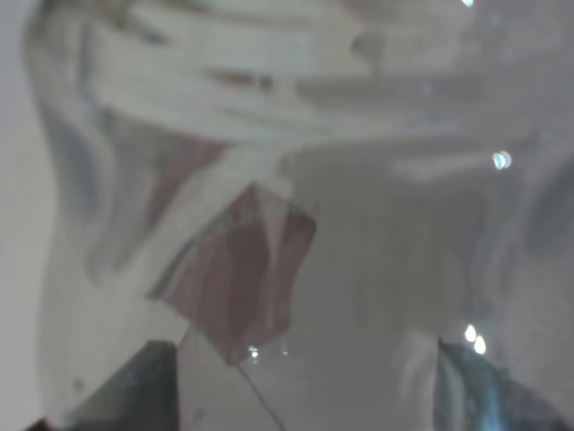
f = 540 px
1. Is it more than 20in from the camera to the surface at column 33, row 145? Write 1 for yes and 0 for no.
0
